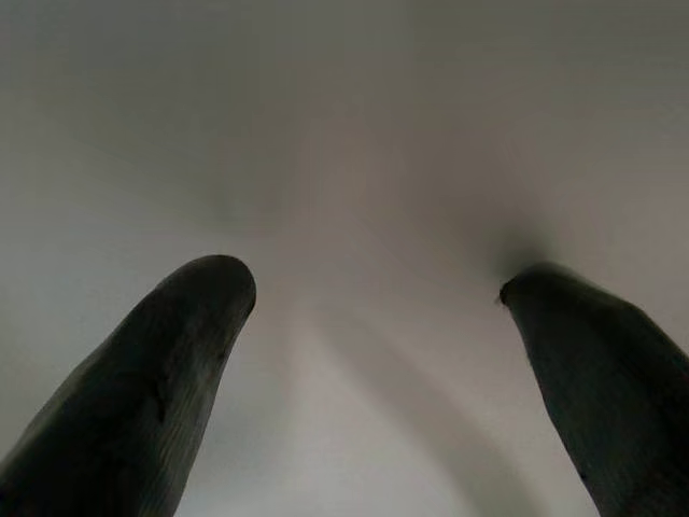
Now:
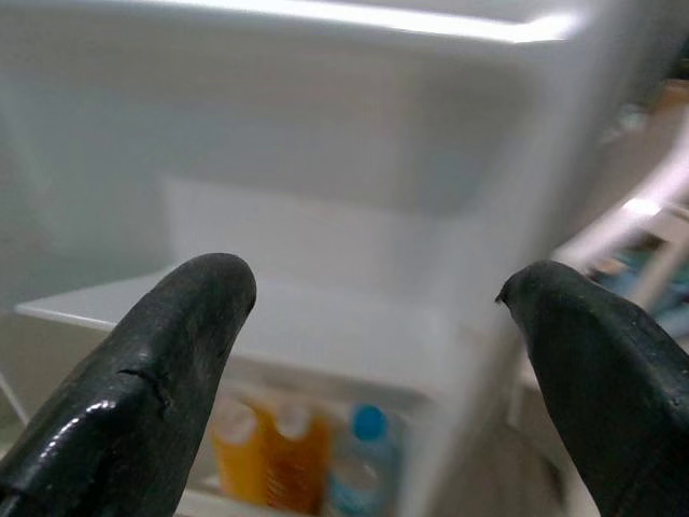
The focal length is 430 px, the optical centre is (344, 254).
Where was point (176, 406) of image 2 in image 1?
on the gripper
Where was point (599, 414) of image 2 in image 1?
on the gripper
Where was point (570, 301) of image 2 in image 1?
on the gripper
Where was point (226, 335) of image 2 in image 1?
on the gripper
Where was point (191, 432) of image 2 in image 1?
on the gripper
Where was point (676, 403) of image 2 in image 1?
on the gripper
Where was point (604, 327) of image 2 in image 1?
on the gripper
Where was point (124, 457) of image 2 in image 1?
on the gripper
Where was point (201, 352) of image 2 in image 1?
on the gripper
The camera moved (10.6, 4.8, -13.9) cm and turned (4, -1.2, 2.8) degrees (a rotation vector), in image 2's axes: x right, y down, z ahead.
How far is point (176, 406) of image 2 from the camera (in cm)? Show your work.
In image 1: it moves with the camera, so can't triangulate
Estimated depth ≈ 6.5 cm
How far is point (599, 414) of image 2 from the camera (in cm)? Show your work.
In image 1: it moves with the camera, so can't triangulate
Estimated depth ≈ 7.0 cm
